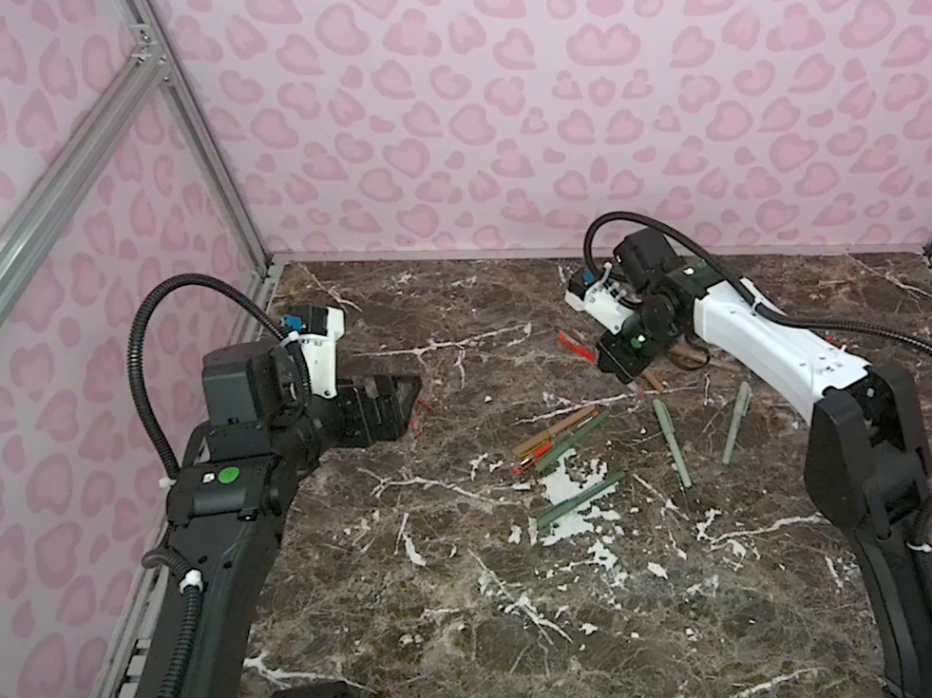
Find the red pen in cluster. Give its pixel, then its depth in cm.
(524, 464), 97.0 cm
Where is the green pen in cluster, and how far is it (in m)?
(571, 440), 0.995 m
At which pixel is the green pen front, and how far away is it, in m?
(617, 478), 0.960 m
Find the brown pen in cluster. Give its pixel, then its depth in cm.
(590, 412), 102.6 cm
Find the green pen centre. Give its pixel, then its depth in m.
(662, 410), 1.022 m
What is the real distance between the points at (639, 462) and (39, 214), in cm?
75.4
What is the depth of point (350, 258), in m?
1.245
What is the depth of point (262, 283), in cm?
124.0
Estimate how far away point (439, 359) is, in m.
1.096
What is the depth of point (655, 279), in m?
0.798
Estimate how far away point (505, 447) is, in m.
0.996
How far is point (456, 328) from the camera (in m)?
1.138
